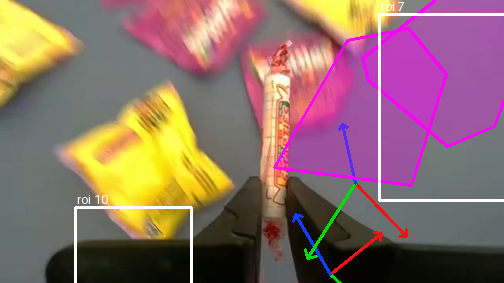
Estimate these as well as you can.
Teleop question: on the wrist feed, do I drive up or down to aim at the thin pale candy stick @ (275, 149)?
up
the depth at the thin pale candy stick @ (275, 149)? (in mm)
about 106mm
